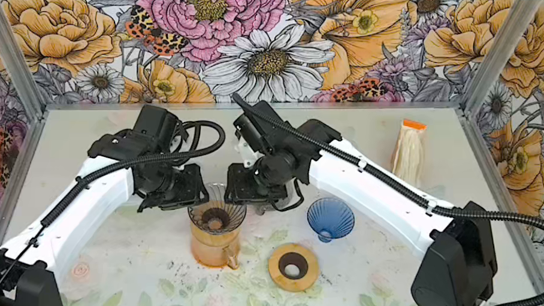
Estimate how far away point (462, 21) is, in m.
1.082
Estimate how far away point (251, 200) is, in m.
0.765
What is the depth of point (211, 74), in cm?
119.6
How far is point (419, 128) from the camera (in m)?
1.026
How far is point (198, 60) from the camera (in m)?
1.162
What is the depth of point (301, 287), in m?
0.892
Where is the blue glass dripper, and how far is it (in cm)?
(332, 218), 96.8 cm
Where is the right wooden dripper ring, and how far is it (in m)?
(294, 267), 0.939 m
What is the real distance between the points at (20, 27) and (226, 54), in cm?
49.7
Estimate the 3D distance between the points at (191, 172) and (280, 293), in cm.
32.5
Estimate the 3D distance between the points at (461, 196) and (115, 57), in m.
0.903
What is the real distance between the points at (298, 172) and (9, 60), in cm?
84.2
